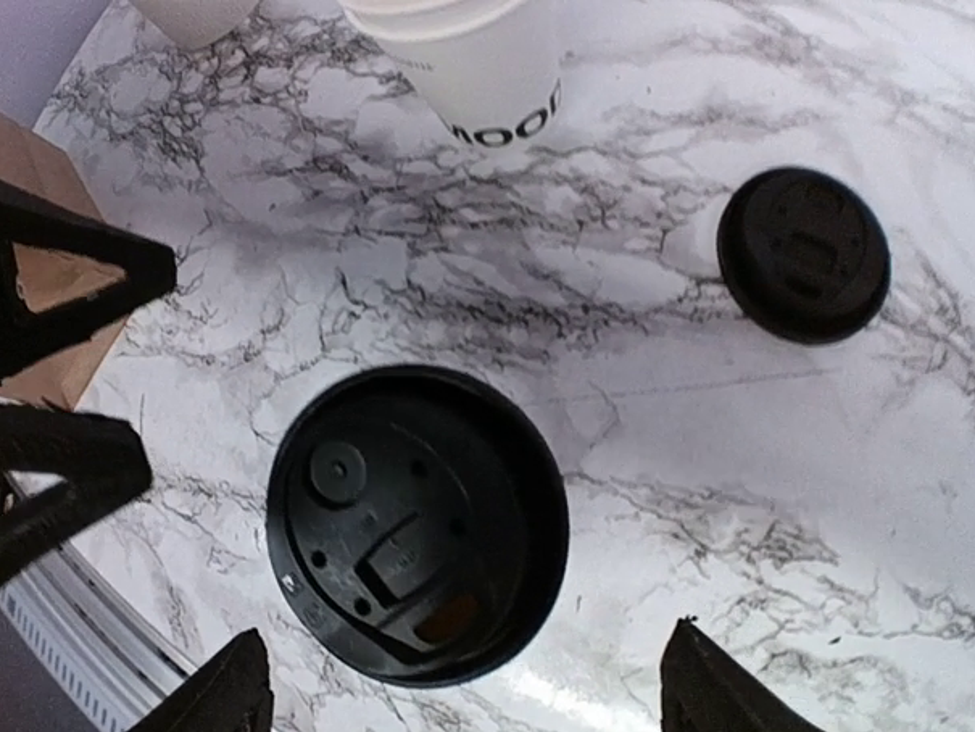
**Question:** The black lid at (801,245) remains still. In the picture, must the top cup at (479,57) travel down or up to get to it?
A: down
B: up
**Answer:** A

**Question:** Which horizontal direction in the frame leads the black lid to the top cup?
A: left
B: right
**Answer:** A

